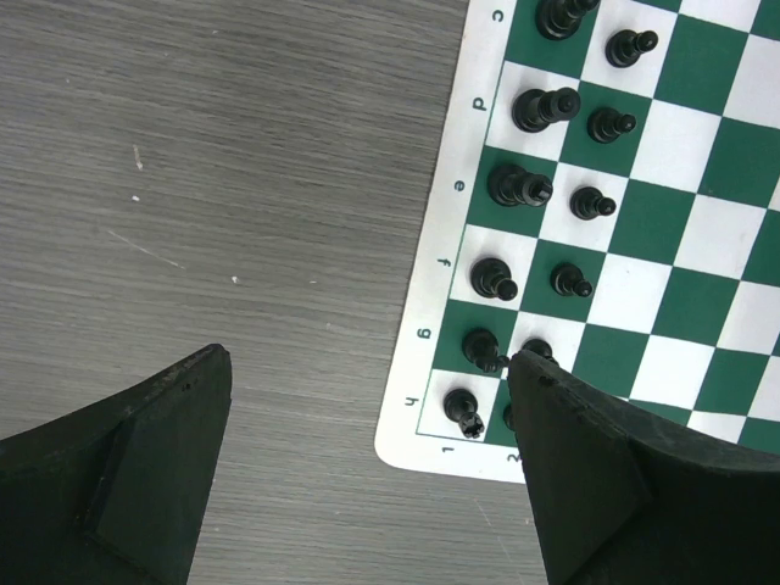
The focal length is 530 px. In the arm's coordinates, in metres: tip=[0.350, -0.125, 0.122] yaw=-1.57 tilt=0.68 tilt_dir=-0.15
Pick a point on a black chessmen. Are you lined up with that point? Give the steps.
Black chessmen: at (629, 43)
Where the gripper would land if it went straight down: (344, 288)
Gap right in the image ≈ 0.124 m
Gap up in the image ≈ 0.109 m
Image right, in the arm's axes = (cos(yaw), sin(yaw)) = (cos(-1.57), sin(-1.57)) = (0.001, -1.000)
Image up, in the arm's axes = (-sin(yaw), cos(yaw)) = (1.000, 0.001)
Move = gap right · image right + gap up · image up = 0.124 · (0.001, -1.000) + 0.109 · (1.000, 0.001) = (0.109, -0.124) m
Goal = tip + move = (0.350, -0.125) + (0.109, -0.124) = (0.459, -0.249) m
Length of the move = √(0.109² + (-0.124)²) = 0.165 m
Lined up (within 0.02 m)? 0.165 ≥ 0.02, so no
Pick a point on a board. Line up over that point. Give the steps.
Board: at (736, 261)
Where the gripper would land if it went straight down: (344, 288)
Gap right in the image ≈ 0.201 m
Gap up in the image ≈ 0.011 m
Image right, in the arm's axes = (cos(yaw), sin(yaw)) = (cos(-1.57), sin(-1.57)) = (0.001, -1.000)
Image up, in the arm's axes = (-sin(yaw), cos(yaw)) = (1.000, 0.001)
Move = gap right · image right + gap up · image up = 0.201 · (0.001, -1.000) + 0.011 · (1.000, 0.001) = (0.011, -0.201) m
Goal = tip + move = (0.350, -0.125) + (0.011, -0.201) = (0.361, -0.326) m
Length of the move = √(0.011² + (-0.201)²) = 0.201 m
Lined up before moving (within 0.02 m)? 0.201 ≥ 0.02, so no
